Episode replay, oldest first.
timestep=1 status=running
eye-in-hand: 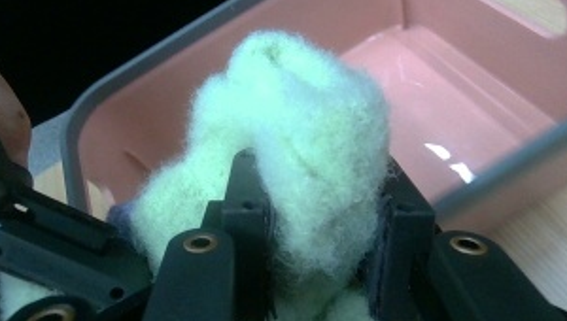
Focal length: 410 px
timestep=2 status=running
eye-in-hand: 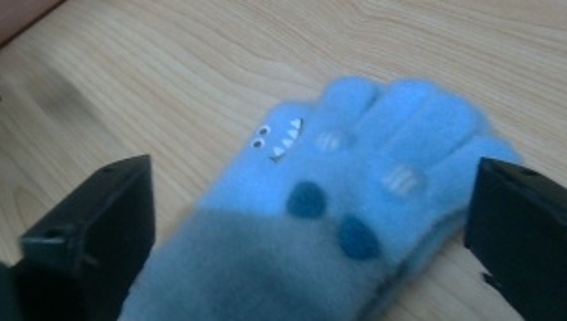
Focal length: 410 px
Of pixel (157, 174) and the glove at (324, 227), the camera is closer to the glove at (324, 227).
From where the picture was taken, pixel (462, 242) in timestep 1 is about 0.074 m away.
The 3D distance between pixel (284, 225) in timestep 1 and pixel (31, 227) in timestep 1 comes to 0.062 m.
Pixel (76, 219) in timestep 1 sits 0.092 m from the camera.
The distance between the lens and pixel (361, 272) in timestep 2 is 0.126 m.
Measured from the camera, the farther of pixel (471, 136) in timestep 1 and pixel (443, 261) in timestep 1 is pixel (471, 136) in timestep 1.
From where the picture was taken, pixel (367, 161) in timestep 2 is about 0.146 m away.
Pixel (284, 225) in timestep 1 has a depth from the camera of 0.078 m.
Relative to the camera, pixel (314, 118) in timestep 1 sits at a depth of 0.076 m.
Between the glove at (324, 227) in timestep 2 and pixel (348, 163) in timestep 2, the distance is 0.026 m.
